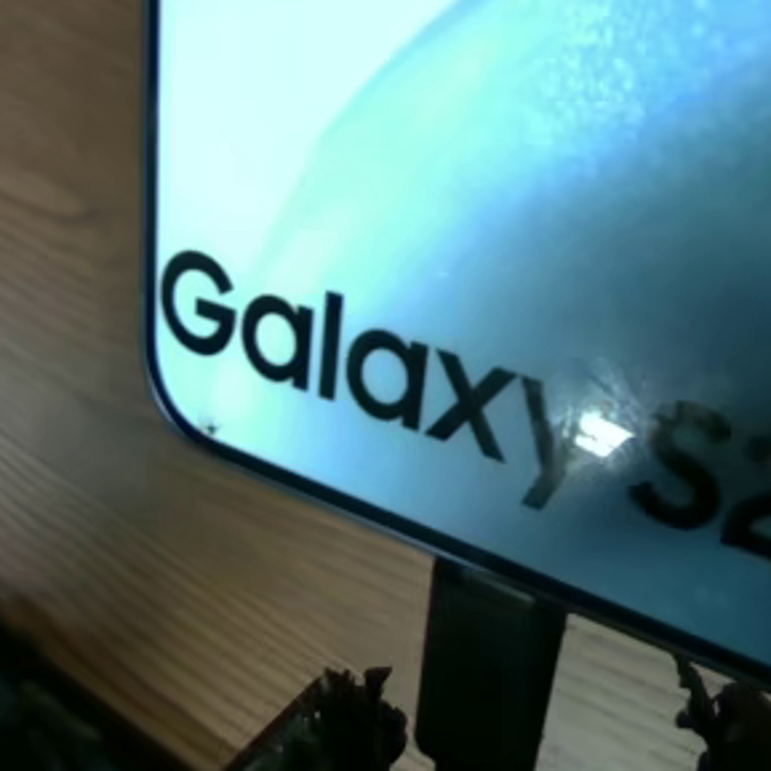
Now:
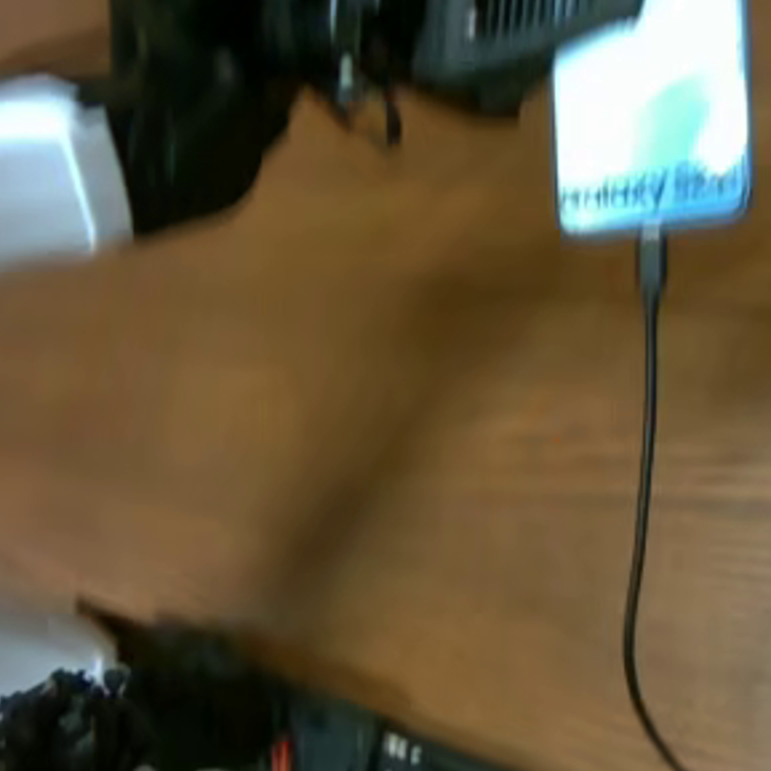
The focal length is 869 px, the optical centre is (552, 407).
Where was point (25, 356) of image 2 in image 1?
out of view
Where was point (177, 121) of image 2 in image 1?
out of view
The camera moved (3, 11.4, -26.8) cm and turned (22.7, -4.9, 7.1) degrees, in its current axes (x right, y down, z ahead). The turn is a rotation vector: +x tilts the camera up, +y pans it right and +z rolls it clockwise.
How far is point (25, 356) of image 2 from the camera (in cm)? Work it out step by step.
In image 1: out of view, so can't triangulate
Depth ~ 85.8 cm
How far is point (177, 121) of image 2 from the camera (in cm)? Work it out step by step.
In image 1: out of view, so can't triangulate
Depth ~ 33.9 cm
